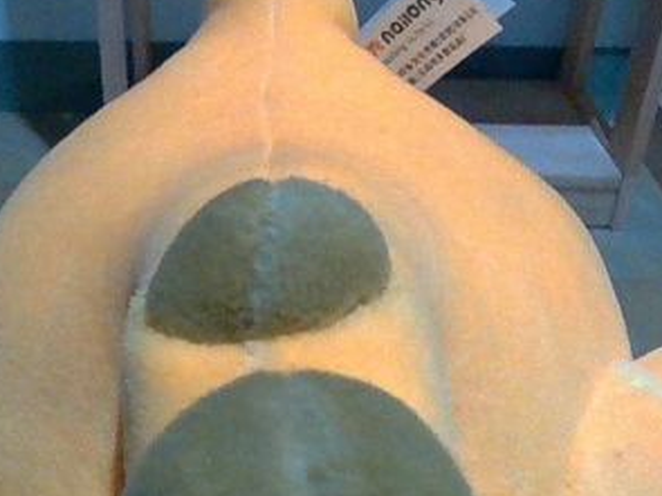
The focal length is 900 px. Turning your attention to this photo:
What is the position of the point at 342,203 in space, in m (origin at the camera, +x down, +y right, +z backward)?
(-0.004, 0.001, -0.078)

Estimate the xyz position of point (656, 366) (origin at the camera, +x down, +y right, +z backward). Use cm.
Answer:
(1.8, 4.7, -14.1)

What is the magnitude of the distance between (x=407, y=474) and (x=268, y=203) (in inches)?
0.96

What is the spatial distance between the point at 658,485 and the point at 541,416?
0.018 meters

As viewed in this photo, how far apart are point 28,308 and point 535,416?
70mm

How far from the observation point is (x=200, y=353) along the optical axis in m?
0.073

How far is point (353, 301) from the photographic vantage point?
0.248 feet

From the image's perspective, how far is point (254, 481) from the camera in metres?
0.061

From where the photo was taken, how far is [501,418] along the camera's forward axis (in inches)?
4.76

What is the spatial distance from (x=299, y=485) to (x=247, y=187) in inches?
1.04

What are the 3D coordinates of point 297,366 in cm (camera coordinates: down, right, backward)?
(0.9, -0.3, -7.2)

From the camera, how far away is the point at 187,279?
0.242ft

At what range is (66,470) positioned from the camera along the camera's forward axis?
4.35 inches

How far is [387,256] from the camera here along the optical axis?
0.080 m

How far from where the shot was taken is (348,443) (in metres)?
0.064

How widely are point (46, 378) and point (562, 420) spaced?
0.070 m

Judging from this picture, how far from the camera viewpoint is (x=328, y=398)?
2.66 inches
